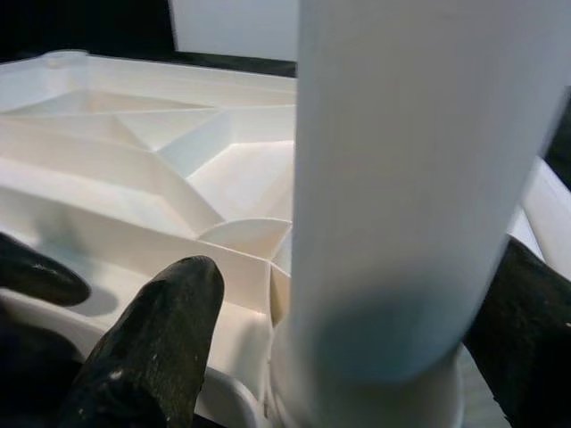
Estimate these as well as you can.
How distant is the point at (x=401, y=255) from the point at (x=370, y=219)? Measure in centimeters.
About 0.8 centimeters, straight-line.
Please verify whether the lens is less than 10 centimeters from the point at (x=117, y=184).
No.
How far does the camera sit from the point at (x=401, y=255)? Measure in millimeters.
Somewhere near 57 millimeters.
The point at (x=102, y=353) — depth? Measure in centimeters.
I'd say 6.1 centimeters.
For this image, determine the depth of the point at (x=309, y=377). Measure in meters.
I'd say 0.080 meters.
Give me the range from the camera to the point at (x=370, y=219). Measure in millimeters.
The camera is 55 millimeters from the point at (x=370, y=219).
